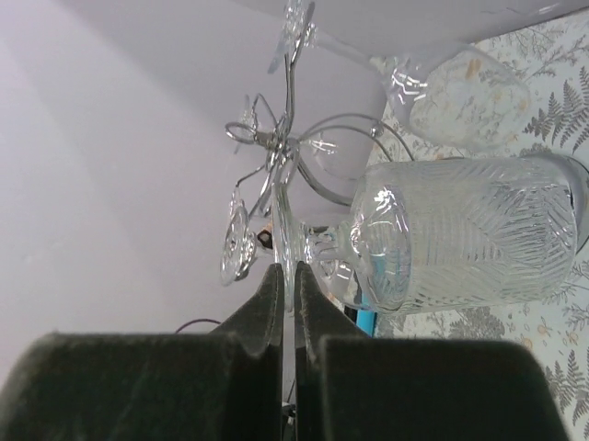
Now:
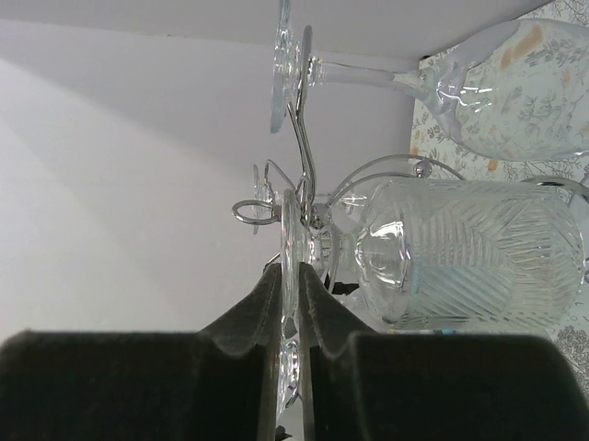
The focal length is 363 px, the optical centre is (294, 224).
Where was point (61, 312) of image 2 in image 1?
[15, 226]
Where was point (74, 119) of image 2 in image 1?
[66, 38]
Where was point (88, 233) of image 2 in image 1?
[59, 154]
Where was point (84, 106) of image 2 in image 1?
[79, 27]
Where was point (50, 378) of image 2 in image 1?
on the gripper
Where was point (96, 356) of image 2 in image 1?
on the gripper
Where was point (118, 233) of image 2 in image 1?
[89, 160]
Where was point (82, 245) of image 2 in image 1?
[51, 164]
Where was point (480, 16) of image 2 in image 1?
[454, 32]
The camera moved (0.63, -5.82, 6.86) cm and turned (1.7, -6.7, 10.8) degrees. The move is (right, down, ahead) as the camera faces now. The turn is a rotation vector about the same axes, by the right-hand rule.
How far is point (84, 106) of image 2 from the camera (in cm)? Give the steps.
Match in image 1: (79, 27)
Lens distortion: small
Without the rotation = (79, 27) rotated by (-1.7, 6.7, -10.8) degrees = (106, 89)
Disparity in x = 106 - 84 = 22 px
Pixels from centre = 106 - 294 = -188 px
Depth = (focal length * move right - pixels from centre * move ahead) / disparity = (363 * 0.63 - (-188) * 6.86) / 22 = (228.69 - (-1289.68)) / 22 = 1518.37 / 22 = 69.0 cm
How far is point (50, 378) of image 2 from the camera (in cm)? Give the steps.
Match in image 1: it moves with the camera, so can't triangulate
Depth: about 3.2 cm
